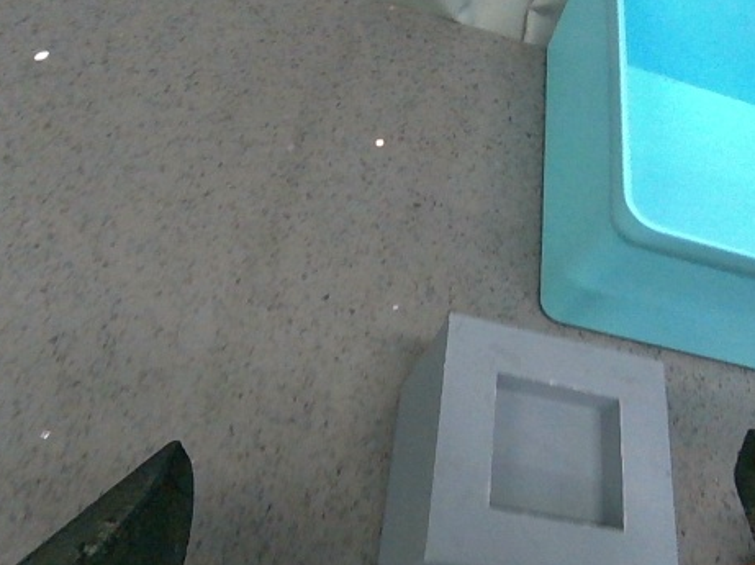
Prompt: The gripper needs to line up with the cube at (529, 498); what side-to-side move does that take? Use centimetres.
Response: 3.8 centimetres to the right

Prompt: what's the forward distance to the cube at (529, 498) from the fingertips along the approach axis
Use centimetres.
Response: 9.6 centimetres

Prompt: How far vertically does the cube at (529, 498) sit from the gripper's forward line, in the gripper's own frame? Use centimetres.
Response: 9.9 centimetres down

